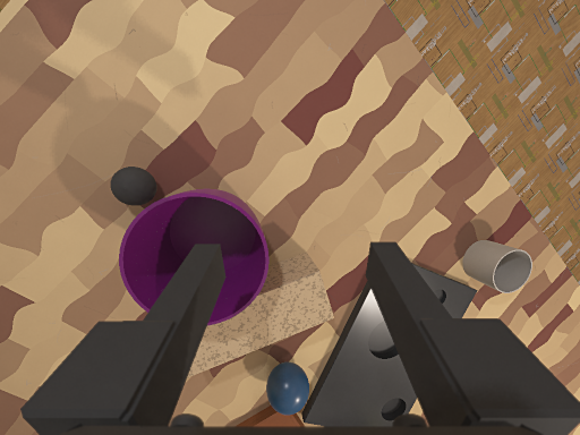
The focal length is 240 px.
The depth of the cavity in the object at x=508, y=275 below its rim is 3 cm.
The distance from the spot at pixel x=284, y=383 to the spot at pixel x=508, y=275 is 26 cm.
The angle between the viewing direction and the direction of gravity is 15 deg.
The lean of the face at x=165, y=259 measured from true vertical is 5 deg.
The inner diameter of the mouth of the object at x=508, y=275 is 4 cm.
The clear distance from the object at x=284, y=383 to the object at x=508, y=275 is 21 cm.
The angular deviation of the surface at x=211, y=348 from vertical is 90 deg.
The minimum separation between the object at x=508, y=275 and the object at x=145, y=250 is 23 cm.
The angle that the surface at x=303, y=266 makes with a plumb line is 0 deg.
